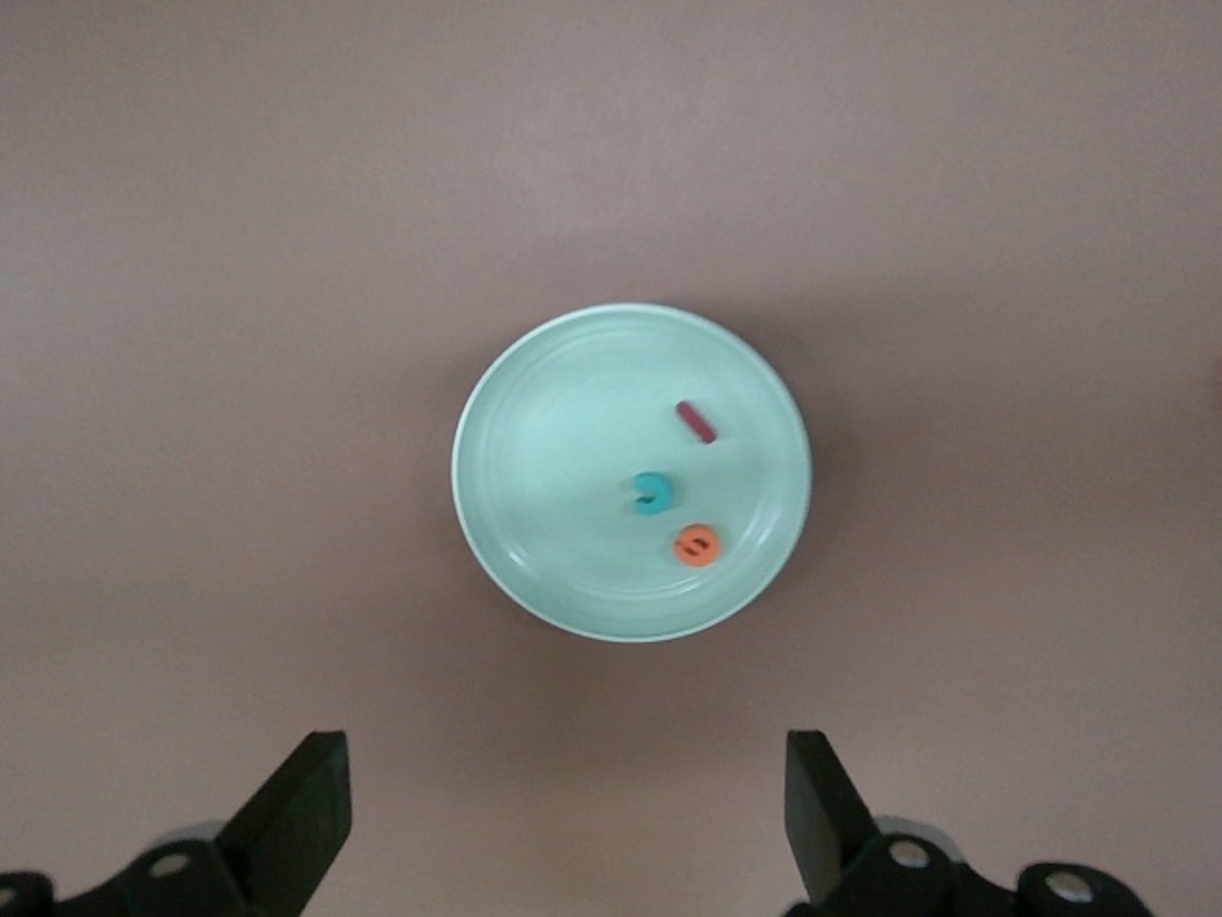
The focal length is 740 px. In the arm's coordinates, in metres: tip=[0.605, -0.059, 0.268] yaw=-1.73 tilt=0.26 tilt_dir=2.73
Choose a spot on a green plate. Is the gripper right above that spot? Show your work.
Green plate: at (556, 440)
Where the gripper would land: (629, 418)
Offset right in the picture ≈ -0.042 m
Offset up in the picture ≈ -0.013 m
Picture right, in the arm's axes = (cos(yaw), sin(yaw)) = (cos(-1.73), sin(-1.73)) = (-0.159, -0.987)
Picture up, in the arm's axes = (-sin(yaw), cos(yaw)) = (0.987, -0.159)
Move = offset right × picture right + offset up × picture up = -0.042 × (-0.159, -0.987) + (-0.013) × (0.987, -0.159) = (-0.006, 0.044) m
New position = tip + move = (0.605, -0.059) + (-0.006, 0.044) = (0.599, -0.015) m
Length of the move = √((-0.006)² + 0.044²) = 0.044 m
Lined up (within 0.02 m)? 0.044 ≥ 0.02, so no
